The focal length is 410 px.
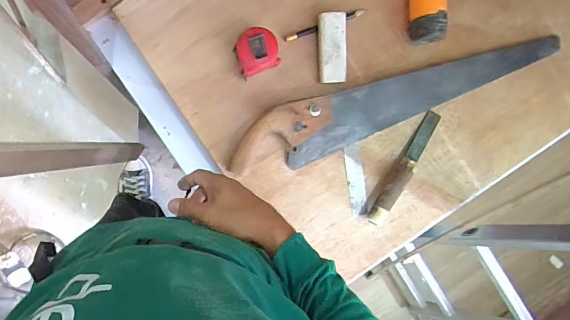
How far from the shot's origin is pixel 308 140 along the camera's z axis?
2.174 feet

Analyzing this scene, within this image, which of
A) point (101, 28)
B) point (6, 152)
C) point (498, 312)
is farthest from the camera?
point (498, 312)

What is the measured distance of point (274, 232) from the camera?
0.467m

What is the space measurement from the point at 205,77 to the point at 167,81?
0.194 ft

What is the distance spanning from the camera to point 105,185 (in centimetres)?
131.5

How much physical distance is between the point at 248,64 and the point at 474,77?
14.85 inches

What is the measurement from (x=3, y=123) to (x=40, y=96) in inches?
6.10

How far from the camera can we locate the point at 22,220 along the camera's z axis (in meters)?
1.260

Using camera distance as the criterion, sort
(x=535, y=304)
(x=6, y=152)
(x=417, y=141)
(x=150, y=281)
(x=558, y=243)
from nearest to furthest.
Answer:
(x=150, y=281) → (x=6, y=152) → (x=417, y=141) → (x=558, y=243) → (x=535, y=304)

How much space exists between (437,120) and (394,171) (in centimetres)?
11.3

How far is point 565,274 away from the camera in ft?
5.487

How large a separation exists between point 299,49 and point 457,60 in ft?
0.861

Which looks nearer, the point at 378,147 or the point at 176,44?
the point at 176,44

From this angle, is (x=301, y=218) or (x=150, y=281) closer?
(x=150, y=281)

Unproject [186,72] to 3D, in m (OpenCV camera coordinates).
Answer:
(-0.157, -0.136, 0.639)

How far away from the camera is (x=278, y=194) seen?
65.3 cm

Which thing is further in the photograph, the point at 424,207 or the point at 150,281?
the point at 424,207

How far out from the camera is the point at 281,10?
0.665m

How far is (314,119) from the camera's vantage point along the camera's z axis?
0.655 metres

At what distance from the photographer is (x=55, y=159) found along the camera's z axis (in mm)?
516

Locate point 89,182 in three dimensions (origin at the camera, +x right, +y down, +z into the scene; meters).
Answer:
(-0.668, 0.075, 1.301)

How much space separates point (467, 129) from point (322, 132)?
250 millimetres

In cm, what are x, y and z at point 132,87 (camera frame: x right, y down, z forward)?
(-25.0, -11.7, 64.7)
